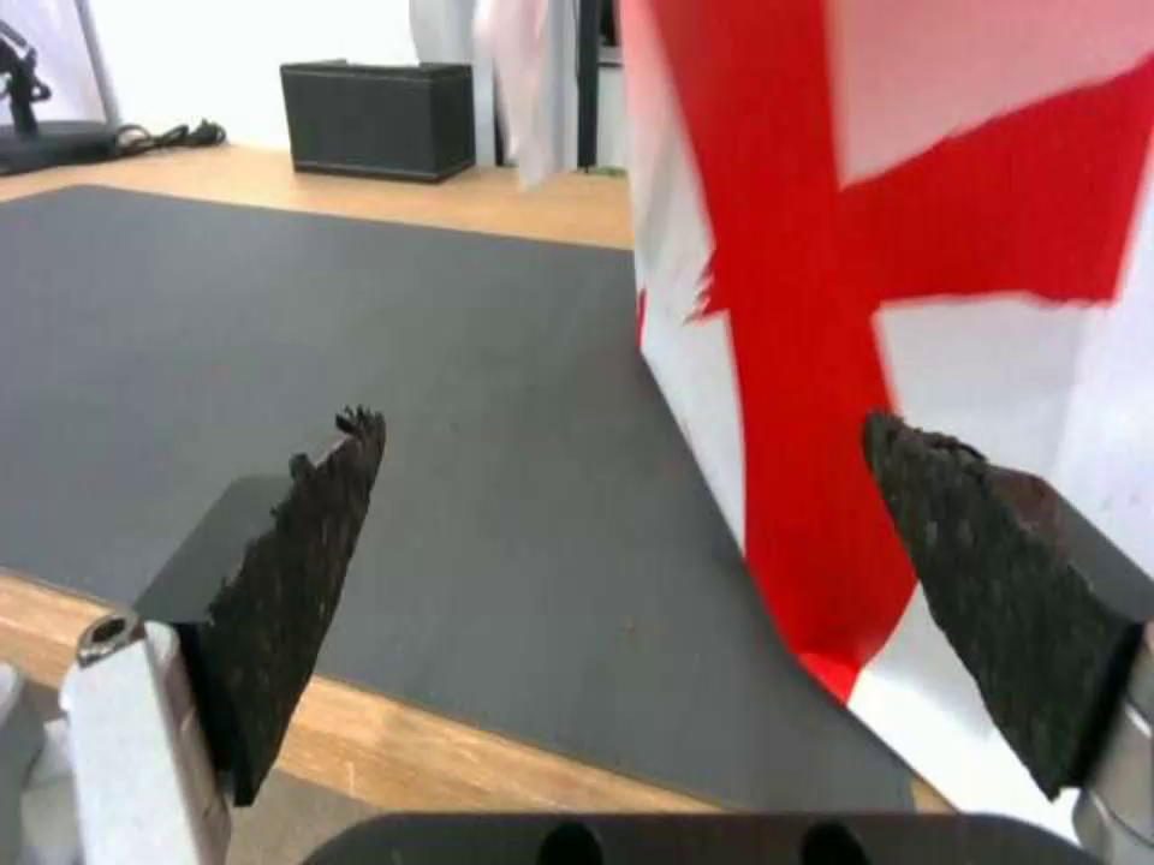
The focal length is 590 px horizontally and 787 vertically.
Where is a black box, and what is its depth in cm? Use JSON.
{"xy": [370, 121], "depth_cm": 70.4}
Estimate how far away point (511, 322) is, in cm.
41.8
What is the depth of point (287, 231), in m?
0.557
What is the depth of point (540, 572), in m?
0.243
